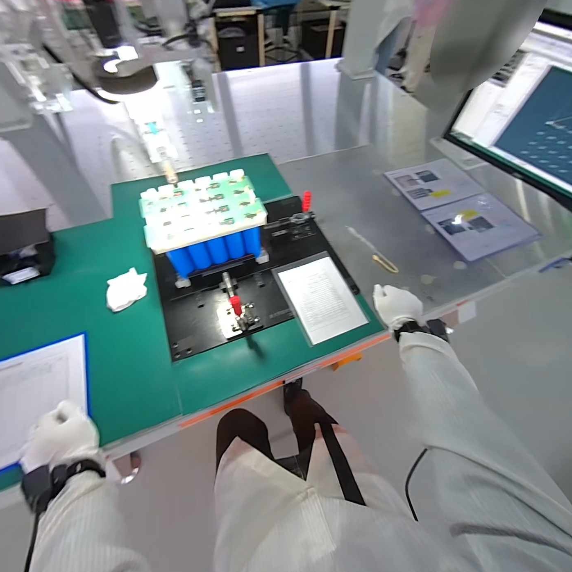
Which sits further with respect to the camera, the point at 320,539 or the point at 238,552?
the point at 238,552

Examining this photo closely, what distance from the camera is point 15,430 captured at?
0.49 metres

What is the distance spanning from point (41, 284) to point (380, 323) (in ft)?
2.88

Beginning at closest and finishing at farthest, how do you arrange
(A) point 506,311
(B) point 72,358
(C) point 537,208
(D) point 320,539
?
(D) point 320,539, (B) point 72,358, (A) point 506,311, (C) point 537,208

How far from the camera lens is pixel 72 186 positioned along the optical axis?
1.27m

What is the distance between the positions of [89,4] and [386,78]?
1.46 metres

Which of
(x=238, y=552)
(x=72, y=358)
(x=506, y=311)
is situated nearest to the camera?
(x=238, y=552)

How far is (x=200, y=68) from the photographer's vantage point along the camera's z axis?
1.359ft

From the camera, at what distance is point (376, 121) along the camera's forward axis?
56.86 inches

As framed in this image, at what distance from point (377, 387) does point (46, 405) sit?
1.10m

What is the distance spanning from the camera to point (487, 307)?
111.5cm

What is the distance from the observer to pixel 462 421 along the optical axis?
0.32 metres

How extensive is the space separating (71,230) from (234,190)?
0.52 metres

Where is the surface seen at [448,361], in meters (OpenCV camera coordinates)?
(0.279, 0.130, 0.424)

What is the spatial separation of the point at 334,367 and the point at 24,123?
1669 mm

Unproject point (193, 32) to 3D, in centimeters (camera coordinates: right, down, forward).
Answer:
(-12.1, -33.2, 33.5)

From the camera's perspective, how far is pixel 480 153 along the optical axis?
68.7 centimetres

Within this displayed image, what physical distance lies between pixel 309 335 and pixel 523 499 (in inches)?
15.69

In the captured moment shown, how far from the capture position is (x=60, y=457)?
415 millimetres

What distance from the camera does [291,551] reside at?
327 mm

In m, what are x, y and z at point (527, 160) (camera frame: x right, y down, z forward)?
(0.598, -0.310, 0.615)

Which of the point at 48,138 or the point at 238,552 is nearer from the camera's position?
the point at 238,552

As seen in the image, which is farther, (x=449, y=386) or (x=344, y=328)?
(x=344, y=328)
